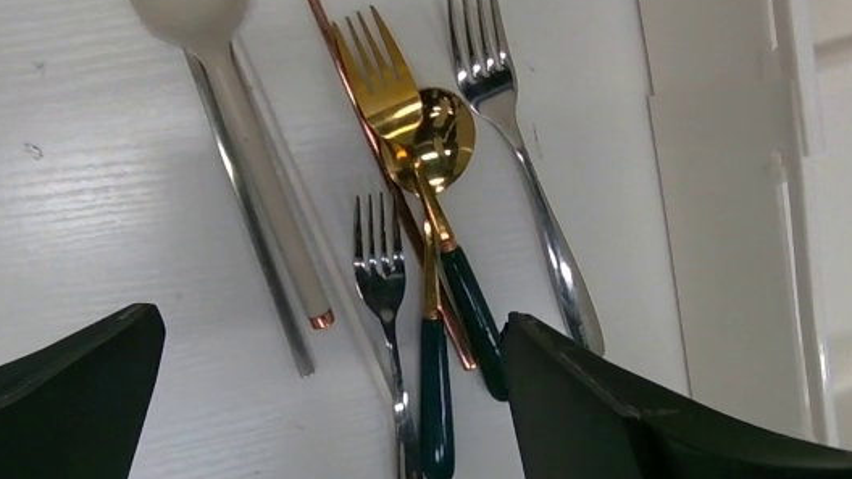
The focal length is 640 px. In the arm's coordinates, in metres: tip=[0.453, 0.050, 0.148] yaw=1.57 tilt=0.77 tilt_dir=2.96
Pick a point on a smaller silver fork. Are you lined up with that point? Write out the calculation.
Smaller silver fork: pixel (380, 274)
Going straight down, the gripper lands at: (290, 252)
Error right in the image: about 0.040 m
Error up in the image: about -0.011 m
Image right, in the arm's axes = (cos(yaw), sin(yaw)) = (cos(1.57), sin(1.57)) = (0.001, 1.000)
Image up, in the arm's axes = (-sin(yaw), cos(yaw)) = (-1.000, 0.001)
Move = error right * image right + error up * image up = 0.040 * (0.001, 1.000) + (-0.011) * (-1.000, 0.001) = (0.011, 0.040) m
Goal = tip + move = (0.453, 0.050) + (0.011, 0.040) = (0.464, 0.090) m
Distance to move = sqrt(0.011^2 + 0.040^2) = 0.041 m
Lined up (within 0.02 m)? 0.041 >= 0.02, so no
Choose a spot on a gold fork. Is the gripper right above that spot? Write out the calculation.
Gold fork: pixel (383, 89)
Going straight down, the gripper lands at: (290, 252)
Error right in the image: about 0.037 m
Error up in the image: about 0.068 m
Image right, in the arm's axes = (cos(yaw), sin(yaw)) = (cos(1.57), sin(1.57)) = (0.001, 1.000)
Image up, in the arm's axes = (-sin(yaw), cos(yaw)) = (-1.000, 0.001)
Move = error right * image right + error up * image up = 0.037 * (0.001, 1.000) + 0.068 * (-1.000, 0.001) = (-0.068, 0.037) m
Goal = tip + move = (0.453, 0.050) + (-0.068, 0.037) = (0.385, 0.087) m
Distance to move = sqrt((-0.068)^2 + 0.037^2) = 0.077 m
Lined up (within 0.02 m)? 0.077 >= 0.02, so no
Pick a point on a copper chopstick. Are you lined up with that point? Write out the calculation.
Copper chopstick: pixel (455, 331)
Going straight down, the gripper lands at: (290, 252)
Error right in the image: about 0.076 m
Error up in the image: about -0.039 m
Image right, in the arm's axes = (cos(yaw), sin(yaw)) = (cos(1.57), sin(1.57)) = (0.001, 1.000)
Image up, in the arm's axes = (-sin(yaw), cos(yaw)) = (-1.000, 0.001)
Move = error right * image right + error up * image up = 0.076 * (0.001, 1.000) + (-0.039) * (-1.000, 0.001) = (0.039, 0.076) m
Goal = tip + move = (0.453, 0.050) + (0.039, 0.076) = (0.492, 0.126) m
Distance to move = sqrt(0.039^2 + 0.076^2) = 0.085 m
Lined up (within 0.02 m)? 0.085 >= 0.02, so no
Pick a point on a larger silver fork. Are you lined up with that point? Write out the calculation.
Larger silver fork: pixel (484, 70)
Going straight down, the gripper lands at: (290, 252)
Error right in the image: about 0.085 m
Error up in the image: about 0.079 m
Image right, in the arm's axes = (cos(yaw), sin(yaw)) = (cos(1.57), sin(1.57)) = (0.001, 1.000)
Image up, in the arm's axes = (-sin(yaw), cos(yaw)) = (-1.000, 0.001)
Move = error right * image right + error up * image up = 0.085 * (0.001, 1.000) + 0.079 * (-1.000, 0.001) = (-0.079, 0.085) m
Goal = tip + move = (0.453, 0.050) + (-0.079, 0.085) = (0.374, 0.135) m
Distance to move = sqrt((-0.079)^2 + 0.085^2) = 0.116 m
Lined up (within 0.02 m)? 0.116 >= 0.02, so no
